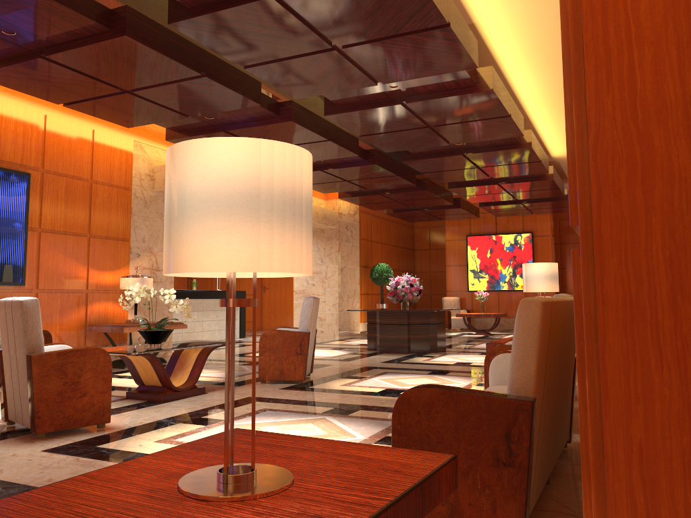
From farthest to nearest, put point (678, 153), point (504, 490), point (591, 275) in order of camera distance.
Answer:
1. point (504, 490)
2. point (591, 275)
3. point (678, 153)

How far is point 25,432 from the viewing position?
427cm

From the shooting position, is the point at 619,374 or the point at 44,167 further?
the point at 44,167

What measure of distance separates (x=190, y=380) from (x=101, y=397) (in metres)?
1.62

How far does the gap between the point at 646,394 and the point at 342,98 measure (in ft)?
21.4

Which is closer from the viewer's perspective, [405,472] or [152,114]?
[405,472]

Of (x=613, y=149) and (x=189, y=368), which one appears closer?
(x=613, y=149)

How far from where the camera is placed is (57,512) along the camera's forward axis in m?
1.14

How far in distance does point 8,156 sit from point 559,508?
747 centimetres

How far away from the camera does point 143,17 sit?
18.1ft

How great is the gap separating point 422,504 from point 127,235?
344 inches

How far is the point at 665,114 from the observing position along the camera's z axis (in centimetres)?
116

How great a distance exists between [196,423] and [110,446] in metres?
0.80

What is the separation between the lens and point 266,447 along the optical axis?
163 cm

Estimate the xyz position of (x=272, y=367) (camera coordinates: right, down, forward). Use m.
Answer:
(-0.80, 1.47, 6.63)

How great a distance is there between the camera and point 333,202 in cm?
1540

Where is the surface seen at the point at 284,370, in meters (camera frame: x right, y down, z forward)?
(-0.68, 1.50, 6.61)

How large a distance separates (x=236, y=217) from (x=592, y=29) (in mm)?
825

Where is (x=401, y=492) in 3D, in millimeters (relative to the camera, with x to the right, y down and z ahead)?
(118, 537, 1248)

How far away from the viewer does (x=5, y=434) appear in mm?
4234

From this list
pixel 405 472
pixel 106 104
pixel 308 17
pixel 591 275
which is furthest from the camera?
pixel 106 104

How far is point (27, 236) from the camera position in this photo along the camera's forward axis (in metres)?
7.66

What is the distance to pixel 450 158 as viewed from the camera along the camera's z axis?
10109 mm
